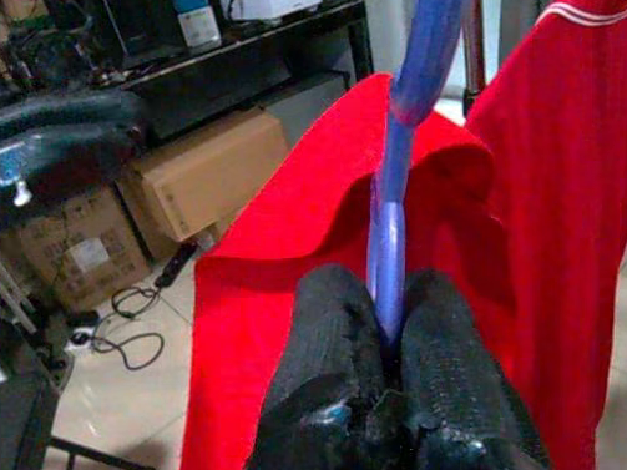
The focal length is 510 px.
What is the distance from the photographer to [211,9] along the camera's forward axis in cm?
146.5

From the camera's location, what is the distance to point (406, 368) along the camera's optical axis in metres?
0.068

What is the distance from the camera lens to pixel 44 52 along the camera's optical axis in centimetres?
129.3

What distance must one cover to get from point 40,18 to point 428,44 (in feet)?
5.091

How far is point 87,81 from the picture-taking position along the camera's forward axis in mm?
1294

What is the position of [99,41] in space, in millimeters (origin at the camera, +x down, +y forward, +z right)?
(-480, 1304, -533)

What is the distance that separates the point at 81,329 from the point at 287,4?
109.8 cm

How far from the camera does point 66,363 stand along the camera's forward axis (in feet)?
4.714

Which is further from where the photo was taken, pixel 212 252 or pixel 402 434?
pixel 212 252

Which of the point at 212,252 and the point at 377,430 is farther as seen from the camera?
the point at 212,252

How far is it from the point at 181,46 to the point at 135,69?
137 mm

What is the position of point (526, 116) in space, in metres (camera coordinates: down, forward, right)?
(-0.091, 0.385, 0.164)

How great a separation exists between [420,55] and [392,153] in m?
0.016

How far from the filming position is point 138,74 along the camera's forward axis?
4.283 ft

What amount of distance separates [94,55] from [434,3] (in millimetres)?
1456

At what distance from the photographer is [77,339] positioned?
4.836 feet

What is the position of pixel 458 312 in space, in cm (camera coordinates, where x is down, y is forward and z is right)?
(1.2, 7.6, 2.2)

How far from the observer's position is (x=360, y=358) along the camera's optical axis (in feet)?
0.211

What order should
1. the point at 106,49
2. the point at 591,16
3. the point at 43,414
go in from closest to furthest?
1. the point at 591,16
2. the point at 43,414
3. the point at 106,49

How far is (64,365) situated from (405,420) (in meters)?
1.571

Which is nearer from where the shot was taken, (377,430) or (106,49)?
(377,430)

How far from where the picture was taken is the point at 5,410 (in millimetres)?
866

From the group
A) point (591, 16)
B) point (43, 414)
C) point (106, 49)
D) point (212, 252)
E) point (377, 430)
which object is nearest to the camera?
point (377, 430)
